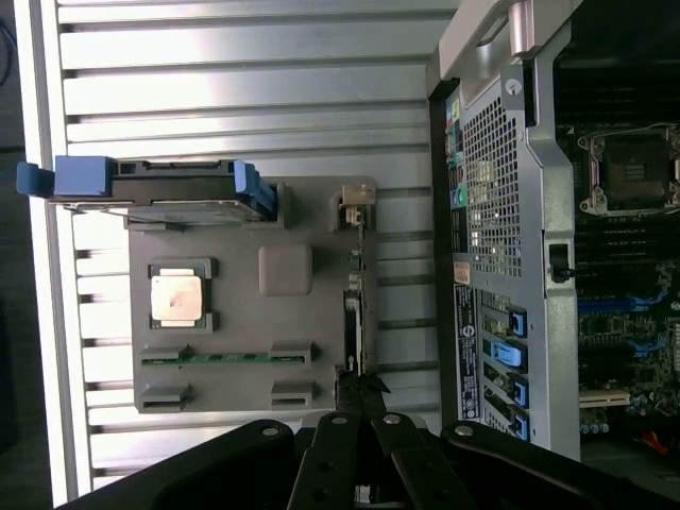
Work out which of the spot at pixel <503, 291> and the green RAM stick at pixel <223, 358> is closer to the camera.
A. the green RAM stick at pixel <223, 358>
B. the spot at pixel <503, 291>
B.

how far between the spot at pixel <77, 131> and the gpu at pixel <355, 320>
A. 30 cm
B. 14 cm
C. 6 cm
A.

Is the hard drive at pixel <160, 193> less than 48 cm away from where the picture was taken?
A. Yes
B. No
A.

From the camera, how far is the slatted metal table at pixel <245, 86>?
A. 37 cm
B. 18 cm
A.

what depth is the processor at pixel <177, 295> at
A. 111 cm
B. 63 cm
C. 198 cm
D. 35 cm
D.

